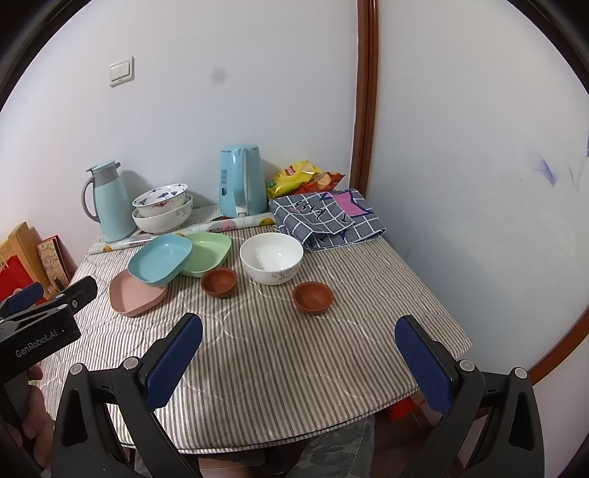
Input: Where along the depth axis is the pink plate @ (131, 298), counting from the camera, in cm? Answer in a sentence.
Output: The estimated depth of the pink plate @ (131, 298) from the camera is 37.5 centimetres.
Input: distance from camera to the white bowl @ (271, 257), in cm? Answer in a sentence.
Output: Measured from the camera, the white bowl @ (271, 257) is 47.4 centimetres away.
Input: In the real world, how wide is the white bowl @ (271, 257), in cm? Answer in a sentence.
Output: A grasp on the white bowl @ (271, 257) requires a jaw opening of about 11.8 centimetres.
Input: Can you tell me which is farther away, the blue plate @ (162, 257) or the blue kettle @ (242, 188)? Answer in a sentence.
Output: Between the blue plate @ (162, 257) and the blue kettle @ (242, 188), the one lying at greater depth is the blue kettle.
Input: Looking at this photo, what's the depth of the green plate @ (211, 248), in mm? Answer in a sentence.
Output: Along the camera's viewing axis, the green plate @ (211, 248) is 523 millimetres out.
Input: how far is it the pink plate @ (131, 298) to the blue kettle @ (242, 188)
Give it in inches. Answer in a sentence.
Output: The distance separating the pink plate @ (131, 298) and the blue kettle @ (242, 188) is roughly 14.3 inches.
